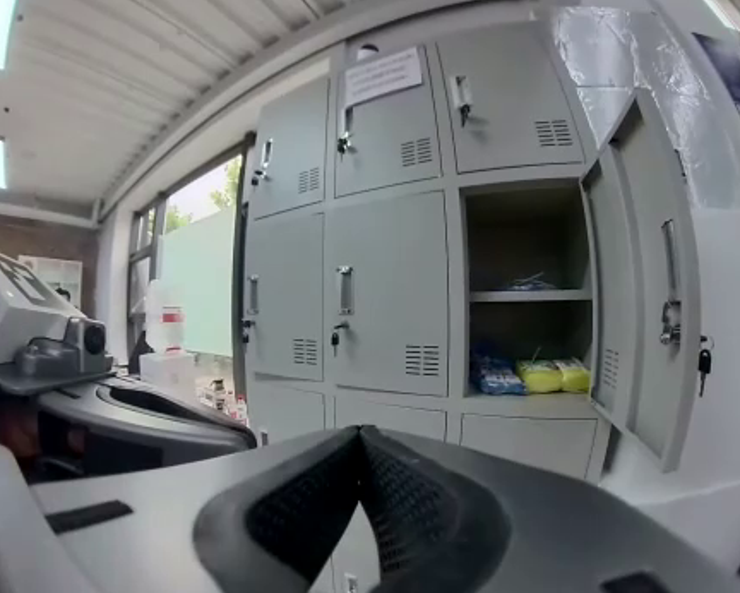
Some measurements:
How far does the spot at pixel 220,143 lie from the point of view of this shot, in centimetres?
187.4 centimetres
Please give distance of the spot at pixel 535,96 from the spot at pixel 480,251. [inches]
18.9 inches
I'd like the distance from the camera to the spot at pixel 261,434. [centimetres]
68.0 centimetres
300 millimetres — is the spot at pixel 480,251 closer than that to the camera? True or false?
false
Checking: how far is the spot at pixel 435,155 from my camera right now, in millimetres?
509 millimetres
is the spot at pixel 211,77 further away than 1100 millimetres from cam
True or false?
true
